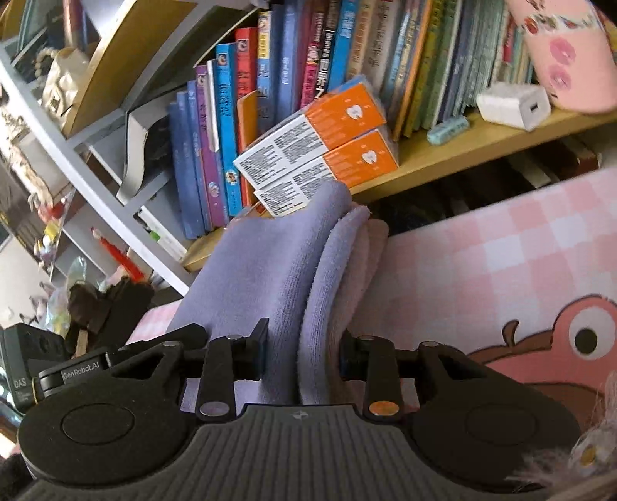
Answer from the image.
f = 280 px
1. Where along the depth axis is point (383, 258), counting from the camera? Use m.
That's 0.225 m.
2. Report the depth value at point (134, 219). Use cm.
Close to 37.0 cm.
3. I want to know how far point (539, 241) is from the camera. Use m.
I'd estimate 0.135 m.
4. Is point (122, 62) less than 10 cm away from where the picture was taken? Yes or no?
no
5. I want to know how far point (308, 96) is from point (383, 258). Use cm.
~17.4 cm
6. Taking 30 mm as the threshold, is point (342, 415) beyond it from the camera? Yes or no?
yes
